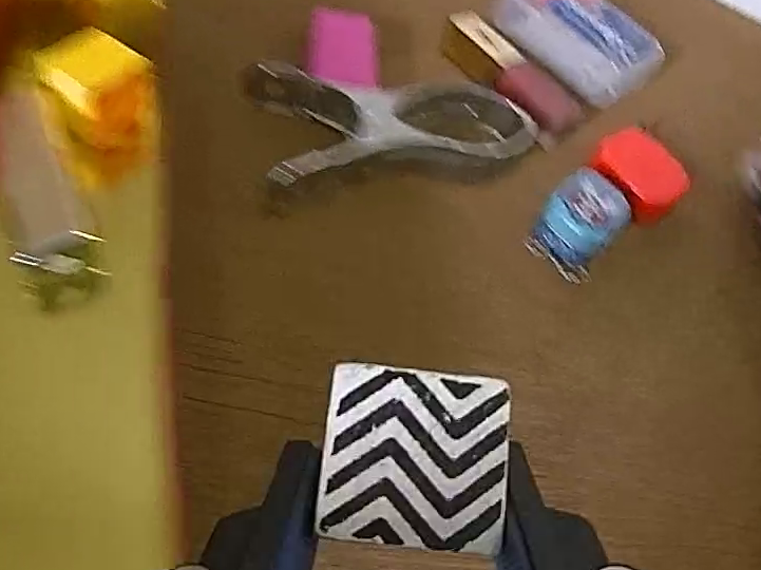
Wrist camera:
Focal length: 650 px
How broad is the zigzag block, in m? Answer: Width-wise, the zigzag block comes in at 0.031 m.
From this vantage point, how far off is the bench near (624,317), in m? Answer: In this image, the depth of the bench is roughly 0.276 m.
How far from the zigzag block near (415,456) is the bench, in m? Answer: The segment joining the bench and the zigzag block has a length of 0.198 m.
